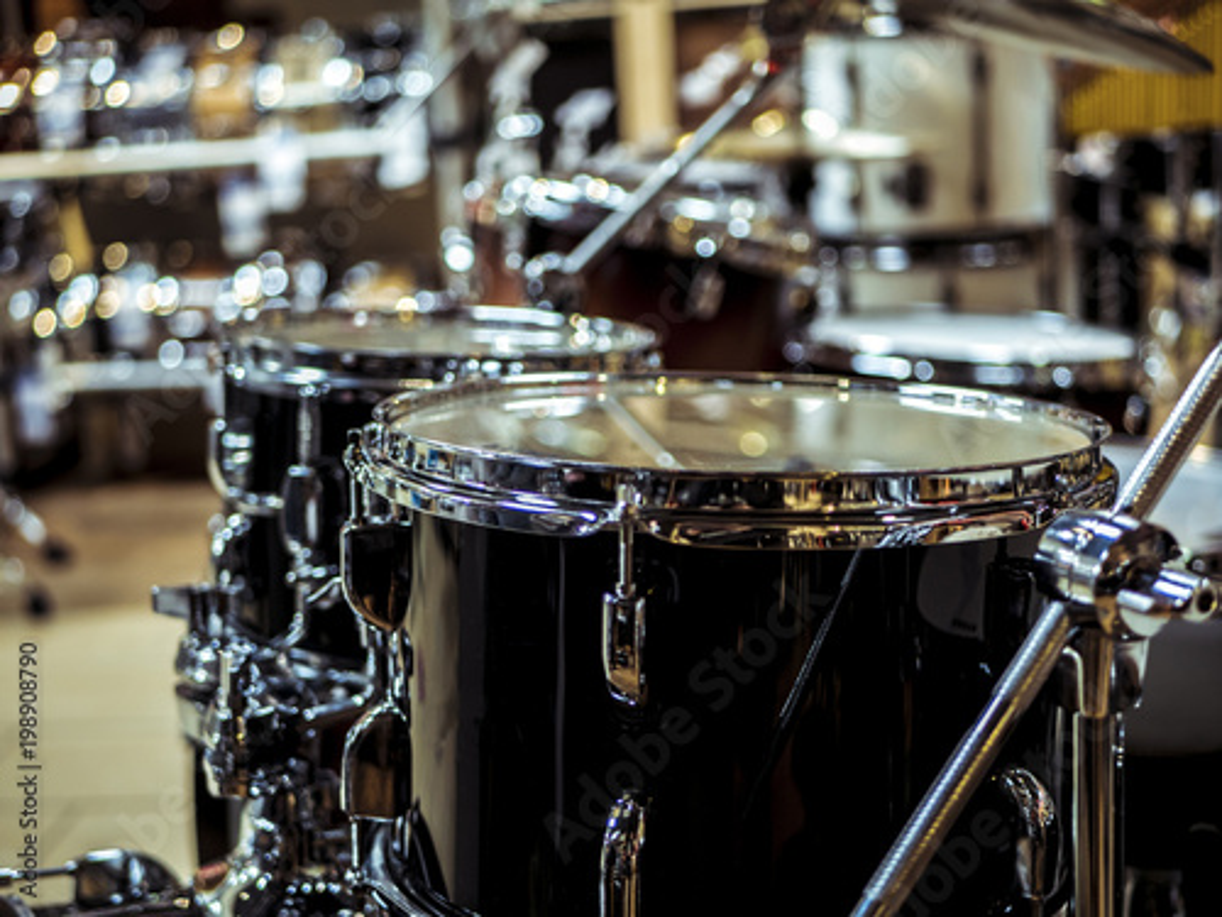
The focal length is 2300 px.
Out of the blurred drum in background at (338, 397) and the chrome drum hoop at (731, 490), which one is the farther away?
I think the blurred drum in background.
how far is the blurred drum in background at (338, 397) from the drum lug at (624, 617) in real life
Straight line: 39.6 cm.
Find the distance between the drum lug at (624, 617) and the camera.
Around 108.0 cm.
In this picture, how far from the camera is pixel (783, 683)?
108.9 cm.
